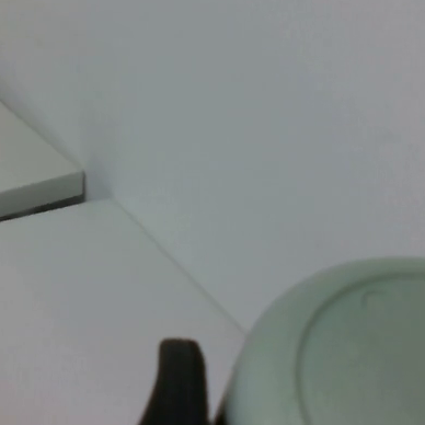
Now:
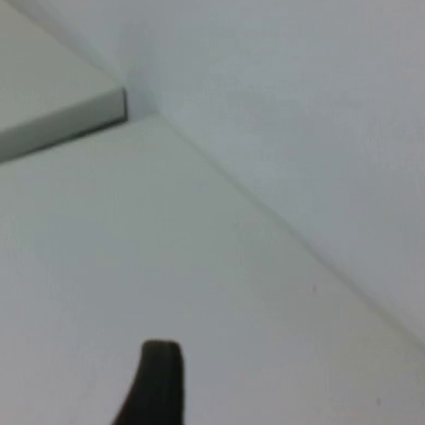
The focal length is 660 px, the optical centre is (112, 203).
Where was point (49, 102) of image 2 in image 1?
[17, 181]
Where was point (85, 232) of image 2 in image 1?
[42, 299]
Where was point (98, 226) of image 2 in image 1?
[53, 294]
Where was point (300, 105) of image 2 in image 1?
[226, 204]
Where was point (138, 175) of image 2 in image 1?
[91, 251]
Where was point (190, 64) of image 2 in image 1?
[140, 159]
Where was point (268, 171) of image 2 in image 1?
[201, 255]
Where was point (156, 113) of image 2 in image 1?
[110, 196]
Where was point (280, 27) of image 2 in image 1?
[212, 141]
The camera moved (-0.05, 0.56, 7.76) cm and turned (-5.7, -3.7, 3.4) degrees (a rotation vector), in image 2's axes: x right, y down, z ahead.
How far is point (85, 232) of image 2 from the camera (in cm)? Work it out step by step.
In image 1: (42, 299)
Lens distortion: small
Without the rotation = (42, 299) rotated by (5.7, 3.7, -3.4) degrees = (89, 235)
Parallax in x = 89 - 85 = 4 px, too small to triangulate
Depth by eye ≈ 48.9 cm
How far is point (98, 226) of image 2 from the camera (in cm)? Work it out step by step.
In image 1: (53, 294)
Lens distortion: small
Without the rotation = (53, 294) rotated by (5.7, 3.7, -3.4) degrees = (100, 230)
Parallax in y = 230 - 226 = 4 px, too small to triangulate
Depth by eye ≈ 49.5 cm
